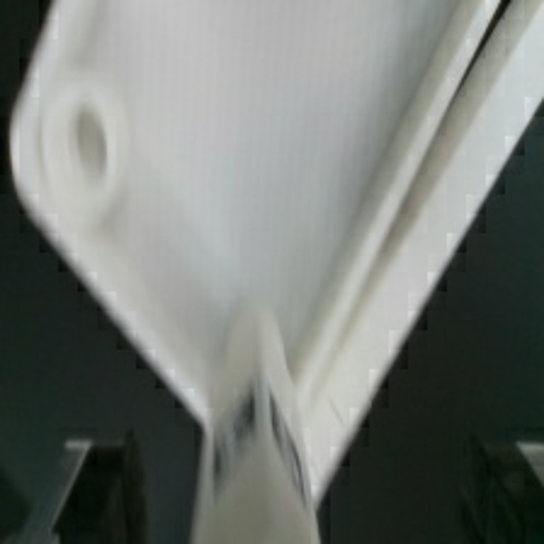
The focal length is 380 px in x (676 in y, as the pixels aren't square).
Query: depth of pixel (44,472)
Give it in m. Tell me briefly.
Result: 0.226 m or so.
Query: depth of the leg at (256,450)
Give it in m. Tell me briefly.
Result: 0.129 m or so.
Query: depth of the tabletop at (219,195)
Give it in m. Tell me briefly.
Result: 0.208 m or so.
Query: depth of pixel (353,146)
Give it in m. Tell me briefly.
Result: 0.209 m or so.
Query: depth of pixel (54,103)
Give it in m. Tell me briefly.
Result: 0.174 m or so.
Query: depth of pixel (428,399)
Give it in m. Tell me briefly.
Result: 0.234 m or so.
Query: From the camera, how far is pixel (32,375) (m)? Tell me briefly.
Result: Looks like 0.218 m.
